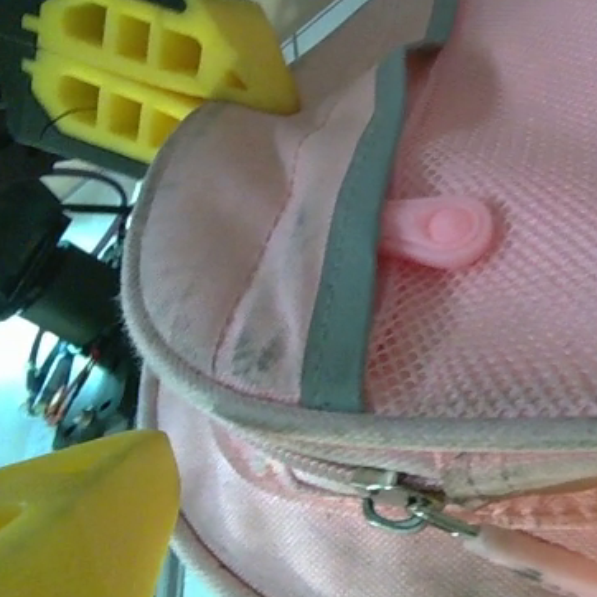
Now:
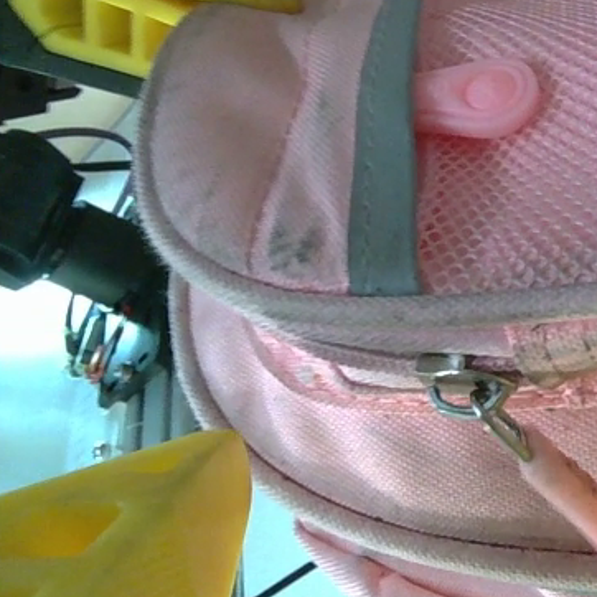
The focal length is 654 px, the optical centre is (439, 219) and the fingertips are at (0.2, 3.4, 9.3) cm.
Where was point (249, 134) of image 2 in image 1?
[232, 239]
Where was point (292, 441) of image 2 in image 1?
[234, 528]
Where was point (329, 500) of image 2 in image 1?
[258, 594]
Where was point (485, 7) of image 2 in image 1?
[458, 141]
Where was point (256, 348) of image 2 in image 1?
[215, 433]
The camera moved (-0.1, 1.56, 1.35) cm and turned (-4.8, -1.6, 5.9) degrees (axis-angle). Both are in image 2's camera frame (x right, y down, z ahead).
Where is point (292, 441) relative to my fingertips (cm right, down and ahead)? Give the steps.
Match in image 1: (234, 528)
Lens distortion: too large to triangulate
Depth by eye ≈ 12.1 cm
Right of the camera = (x − centre x) × depth / focal length = (292 − 439) × 12.1 / 654 = -2.7 cm
Down from the camera = (y − centre y) × depth / focal length = (441 − 219) × 12.1 / 654 = 4.1 cm
From the fingertips = (right, down, depth) − fingertips = (-2.7, 4.1, 12.1) − (0.2, 3.4, 9.3) = (-2.9, 0.7, 2.8) cm
Between the fingers? no
